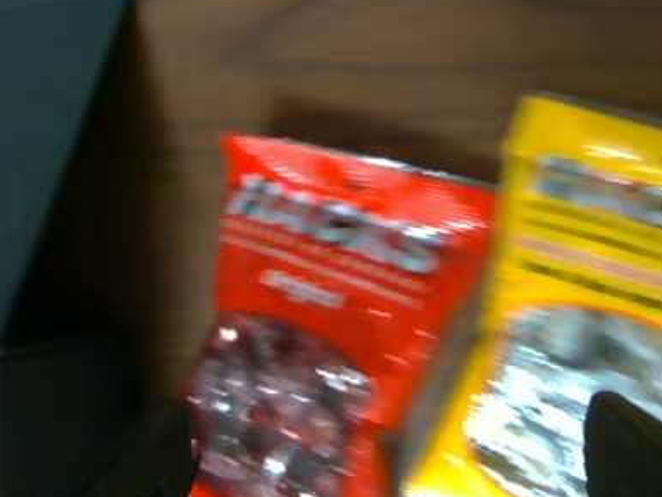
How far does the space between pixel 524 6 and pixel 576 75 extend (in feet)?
0.123

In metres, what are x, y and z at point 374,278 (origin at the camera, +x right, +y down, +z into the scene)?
(0.017, 0.012, 0.218)

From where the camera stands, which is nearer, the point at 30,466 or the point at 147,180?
the point at 30,466

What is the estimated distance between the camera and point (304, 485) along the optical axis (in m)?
0.220

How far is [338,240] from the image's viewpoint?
0.224m

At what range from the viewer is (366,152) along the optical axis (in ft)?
0.811

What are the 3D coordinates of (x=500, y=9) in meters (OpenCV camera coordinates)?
(0.074, -0.103, 0.233)

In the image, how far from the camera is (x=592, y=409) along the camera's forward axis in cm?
8.7

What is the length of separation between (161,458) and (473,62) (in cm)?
20.4

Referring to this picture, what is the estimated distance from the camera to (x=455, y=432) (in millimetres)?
214

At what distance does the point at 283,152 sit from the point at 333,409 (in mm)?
104

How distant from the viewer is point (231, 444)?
23.0 cm

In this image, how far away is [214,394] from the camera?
0.235 m

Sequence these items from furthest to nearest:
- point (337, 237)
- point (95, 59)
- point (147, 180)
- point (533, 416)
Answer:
point (147, 180) > point (95, 59) > point (337, 237) > point (533, 416)

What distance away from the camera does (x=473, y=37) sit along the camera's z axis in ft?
0.774

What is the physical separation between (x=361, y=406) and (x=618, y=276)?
0.106m

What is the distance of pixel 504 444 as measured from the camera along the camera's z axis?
8.09 inches

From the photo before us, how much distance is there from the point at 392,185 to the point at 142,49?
5.83 inches

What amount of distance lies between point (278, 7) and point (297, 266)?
0.409ft

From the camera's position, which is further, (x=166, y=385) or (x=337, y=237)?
(x=166, y=385)

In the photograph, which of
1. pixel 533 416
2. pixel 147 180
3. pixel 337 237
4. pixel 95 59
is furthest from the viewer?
pixel 147 180

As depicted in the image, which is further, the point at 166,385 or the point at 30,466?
the point at 166,385

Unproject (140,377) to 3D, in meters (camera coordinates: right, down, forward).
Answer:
(-0.089, 0.060, 0.273)
